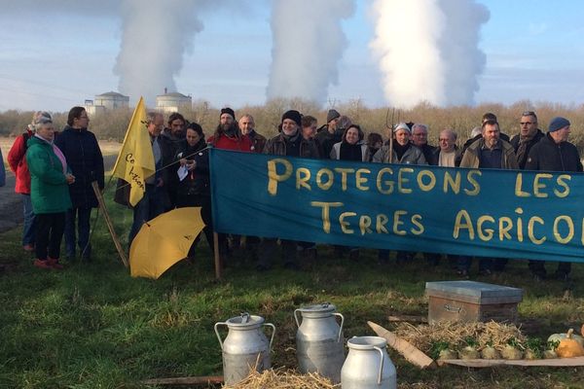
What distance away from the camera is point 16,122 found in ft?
258

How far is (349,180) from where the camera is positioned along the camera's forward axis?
8258 mm

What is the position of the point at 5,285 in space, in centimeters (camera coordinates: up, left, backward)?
(-107, 336, -746)

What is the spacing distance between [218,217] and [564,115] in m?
46.7

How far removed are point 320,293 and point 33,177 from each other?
388 centimetres

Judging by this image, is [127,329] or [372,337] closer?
[372,337]

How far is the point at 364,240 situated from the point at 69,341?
399cm

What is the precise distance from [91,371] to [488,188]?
533 centimetres

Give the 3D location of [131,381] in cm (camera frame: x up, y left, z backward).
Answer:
(-139, 118, -470)

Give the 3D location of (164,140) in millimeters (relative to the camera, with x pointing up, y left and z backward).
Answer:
(742, 1758, -8727)

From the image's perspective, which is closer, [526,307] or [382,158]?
[526,307]

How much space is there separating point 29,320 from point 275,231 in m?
3.25

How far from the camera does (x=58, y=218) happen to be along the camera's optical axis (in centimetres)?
819

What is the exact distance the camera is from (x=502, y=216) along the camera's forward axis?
8008 mm

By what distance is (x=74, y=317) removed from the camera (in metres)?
6.28

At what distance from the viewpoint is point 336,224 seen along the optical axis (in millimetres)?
8281

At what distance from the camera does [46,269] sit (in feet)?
26.6

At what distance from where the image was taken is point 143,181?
26.8 ft

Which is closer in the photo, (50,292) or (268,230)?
(50,292)

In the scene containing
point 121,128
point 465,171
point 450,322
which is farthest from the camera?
point 121,128

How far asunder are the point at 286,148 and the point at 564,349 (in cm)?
450

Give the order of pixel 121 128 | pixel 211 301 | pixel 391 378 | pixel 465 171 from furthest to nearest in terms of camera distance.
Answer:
pixel 121 128 → pixel 465 171 → pixel 211 301 → pixel 391 378

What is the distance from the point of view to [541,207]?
7906mm
